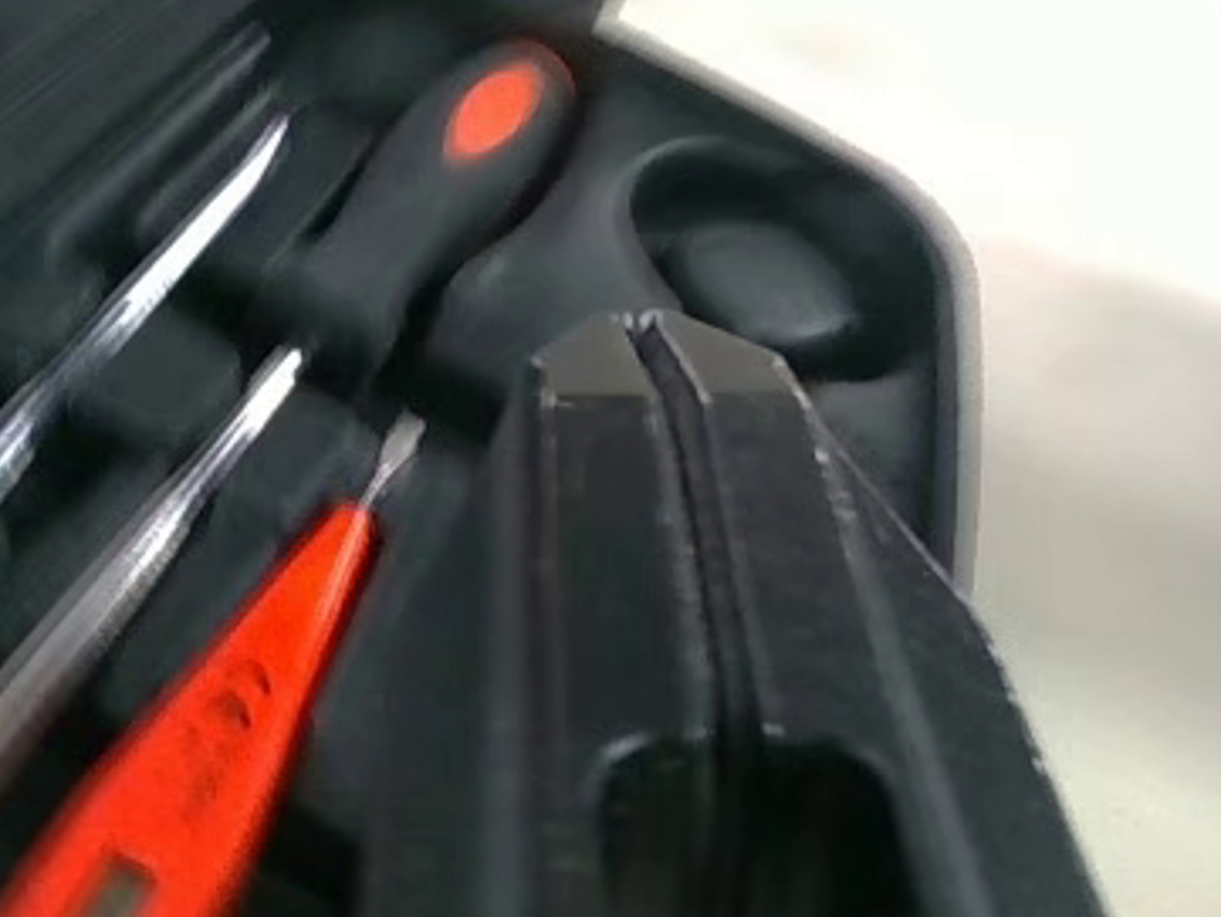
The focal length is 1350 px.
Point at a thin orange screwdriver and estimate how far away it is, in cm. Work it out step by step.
Position in the image: (143, 813)
Edge pixels: (120, 742), (258, 840)
Size in pixels = √((258 - 120)² + (840 - 742)²) = 169 px
True size ≈ 1.8 cm
Distance from the camera = focal length · true size / size in pixels = 1350 · 1.8 / 169 = 14.4 cm
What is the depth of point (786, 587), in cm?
6.4
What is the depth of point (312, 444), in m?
0.18
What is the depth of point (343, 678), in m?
0.16
